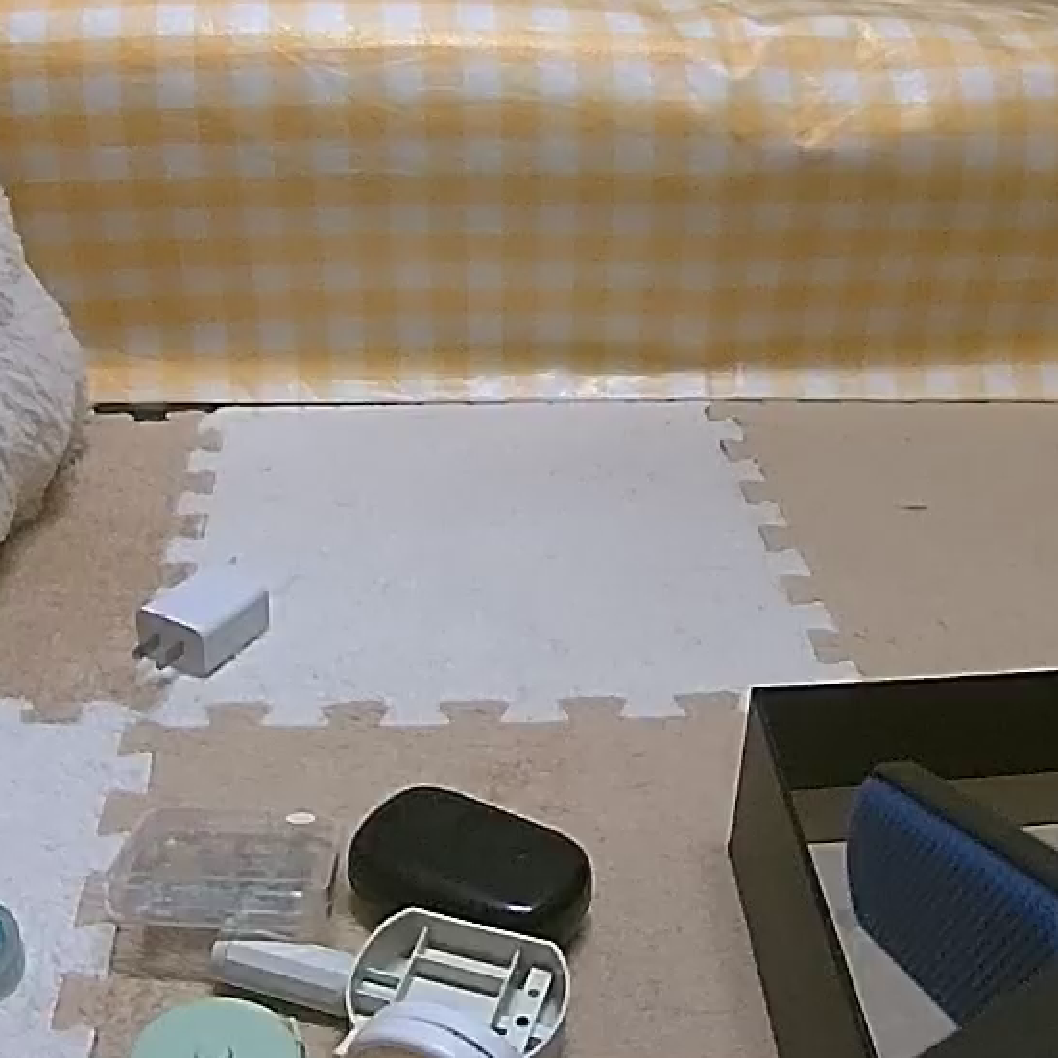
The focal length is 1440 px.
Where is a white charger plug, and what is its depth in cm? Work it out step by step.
Position in the image: (204, 630)
Opposite edges: (144, 660), (257, 584)
Size in pixels = sqrt((257 - 144)^2 + (660 - 584)^2) = 136 px
Physical size ≈ 5.8 cm
Distance = focal length * physical size / size in pixels = 1440 * 5.8 / 136 = 61.4 cm
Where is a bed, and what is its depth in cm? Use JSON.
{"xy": [630, 175], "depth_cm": 74.3}
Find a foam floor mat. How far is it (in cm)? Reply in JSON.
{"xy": [496, 559], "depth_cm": 66.9}
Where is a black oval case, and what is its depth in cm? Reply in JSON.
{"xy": [467, 861], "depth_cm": 44.0}
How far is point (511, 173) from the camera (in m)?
0.745
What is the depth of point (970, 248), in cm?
76.7
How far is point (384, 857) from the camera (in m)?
0.445
